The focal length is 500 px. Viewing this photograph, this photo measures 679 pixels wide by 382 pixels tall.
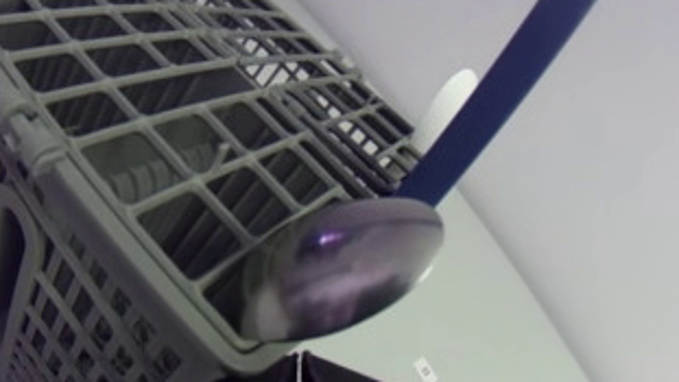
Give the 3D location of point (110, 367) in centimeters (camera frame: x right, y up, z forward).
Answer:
(-4.6, -3.5, 8.7)

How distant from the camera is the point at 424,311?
13.80 inches

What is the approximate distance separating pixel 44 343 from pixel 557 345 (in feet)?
1.62

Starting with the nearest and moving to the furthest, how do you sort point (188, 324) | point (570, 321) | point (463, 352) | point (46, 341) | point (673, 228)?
1. point (188, 324)
2. point (46, 341)
3. point (463, 352)
4. point (673, 228)
5. point (570, 321)

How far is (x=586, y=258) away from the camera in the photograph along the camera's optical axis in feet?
1.61

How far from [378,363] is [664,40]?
1.454ft

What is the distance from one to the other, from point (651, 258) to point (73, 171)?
0.53m

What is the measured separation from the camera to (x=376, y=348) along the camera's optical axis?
287 mm

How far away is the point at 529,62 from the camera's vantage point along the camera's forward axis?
10.3 cm

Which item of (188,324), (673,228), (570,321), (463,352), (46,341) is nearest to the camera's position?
(188,324)

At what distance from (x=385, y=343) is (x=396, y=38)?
0.44 metres

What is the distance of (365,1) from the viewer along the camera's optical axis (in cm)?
64.8

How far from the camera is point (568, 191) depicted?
50.2 centimetres

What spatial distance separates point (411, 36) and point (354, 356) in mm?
457

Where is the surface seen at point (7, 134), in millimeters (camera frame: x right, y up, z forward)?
(-57, 11, 72)

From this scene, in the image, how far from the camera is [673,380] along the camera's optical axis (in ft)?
1.38

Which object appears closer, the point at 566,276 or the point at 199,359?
the point at 199,359

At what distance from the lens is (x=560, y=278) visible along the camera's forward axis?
50.8cm

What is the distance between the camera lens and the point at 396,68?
62.6 cm

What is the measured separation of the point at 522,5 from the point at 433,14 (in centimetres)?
11.7

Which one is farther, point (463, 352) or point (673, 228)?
point (673, 228)

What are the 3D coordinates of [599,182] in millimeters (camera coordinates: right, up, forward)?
(278, 14, 481)

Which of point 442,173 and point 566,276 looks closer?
point 442,173
